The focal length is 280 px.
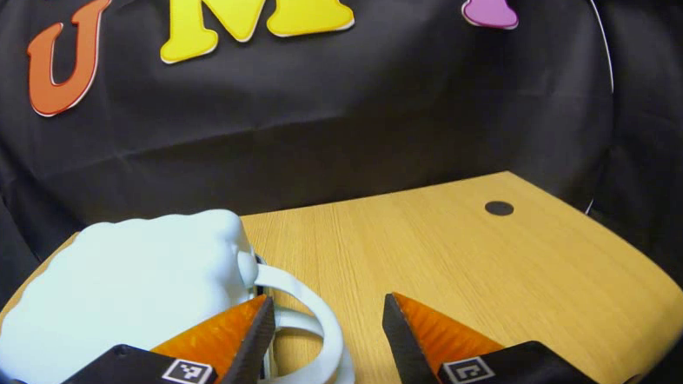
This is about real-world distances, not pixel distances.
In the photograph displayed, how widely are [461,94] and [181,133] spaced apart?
0.514 m

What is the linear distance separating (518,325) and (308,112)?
1.439 feet

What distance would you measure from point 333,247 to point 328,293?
9.6cm

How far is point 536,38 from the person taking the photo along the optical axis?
1.335 ft

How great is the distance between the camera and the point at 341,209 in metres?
0.484

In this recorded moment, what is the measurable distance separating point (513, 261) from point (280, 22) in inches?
20.57

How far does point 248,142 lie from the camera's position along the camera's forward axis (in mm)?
435

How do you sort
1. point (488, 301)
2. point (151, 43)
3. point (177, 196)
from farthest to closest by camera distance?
point (177, 196) → point (151, 43) → point (488, 301)

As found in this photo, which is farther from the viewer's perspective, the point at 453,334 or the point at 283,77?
the point at 283,77

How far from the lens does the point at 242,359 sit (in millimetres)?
80

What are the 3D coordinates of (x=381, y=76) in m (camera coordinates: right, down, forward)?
(0.067, -0.218, 0.417)

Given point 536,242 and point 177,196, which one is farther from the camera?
point 177,196

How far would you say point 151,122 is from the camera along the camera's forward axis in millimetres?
395

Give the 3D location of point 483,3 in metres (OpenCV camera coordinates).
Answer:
(0.286, -0.419, 0.363)

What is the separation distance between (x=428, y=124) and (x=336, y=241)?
0.285m

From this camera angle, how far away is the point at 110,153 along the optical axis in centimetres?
40.2

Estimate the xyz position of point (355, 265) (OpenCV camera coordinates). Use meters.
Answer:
(0.019, 0.108, 0.344)

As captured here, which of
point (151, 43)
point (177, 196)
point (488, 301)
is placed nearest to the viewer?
point (488, 301)

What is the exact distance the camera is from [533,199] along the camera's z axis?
41.4cm

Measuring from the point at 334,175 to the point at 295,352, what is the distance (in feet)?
1.114

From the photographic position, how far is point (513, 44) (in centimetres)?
41.3

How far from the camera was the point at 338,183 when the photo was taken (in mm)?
500

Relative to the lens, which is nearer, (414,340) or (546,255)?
(414,340)
